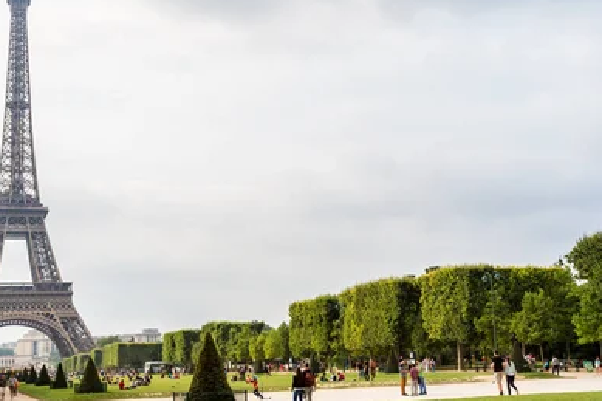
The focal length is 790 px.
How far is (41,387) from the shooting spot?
70.2 meters

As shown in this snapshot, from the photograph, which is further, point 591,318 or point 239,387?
point 591,318

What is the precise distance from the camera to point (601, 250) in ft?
193

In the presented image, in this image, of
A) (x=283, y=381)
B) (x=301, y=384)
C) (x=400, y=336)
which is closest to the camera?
(x=301, y=384)

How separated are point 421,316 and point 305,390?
45.6 meters

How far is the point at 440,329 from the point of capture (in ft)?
234

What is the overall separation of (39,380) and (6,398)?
20056mm

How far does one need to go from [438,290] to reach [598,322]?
13.8 meters

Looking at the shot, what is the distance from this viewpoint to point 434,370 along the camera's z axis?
71.5m

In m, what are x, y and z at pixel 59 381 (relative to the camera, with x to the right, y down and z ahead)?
(-20.22, 15.16, 65.08)

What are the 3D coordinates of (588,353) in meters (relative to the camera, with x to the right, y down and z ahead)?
(28.76, 15.33, 79.59)

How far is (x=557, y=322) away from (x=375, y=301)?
16994 mm

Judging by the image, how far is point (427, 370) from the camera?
227 ft

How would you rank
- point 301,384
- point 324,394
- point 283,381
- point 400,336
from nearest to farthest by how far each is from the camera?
point 301,384 < point 324,394 < point 283,381 < point 400,336

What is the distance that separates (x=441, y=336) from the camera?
7128 cm

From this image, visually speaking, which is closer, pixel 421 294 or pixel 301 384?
pixel 301 384

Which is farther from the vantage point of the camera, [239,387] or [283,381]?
[283,381]

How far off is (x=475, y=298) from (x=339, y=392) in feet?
95.8

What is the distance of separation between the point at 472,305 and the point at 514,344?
21.9ft

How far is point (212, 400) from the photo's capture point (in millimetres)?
25556

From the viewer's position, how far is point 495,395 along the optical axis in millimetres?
32435

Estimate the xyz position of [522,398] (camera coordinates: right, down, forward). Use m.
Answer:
(8.12, 7.28, 29.11)

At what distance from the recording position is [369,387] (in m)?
50.1
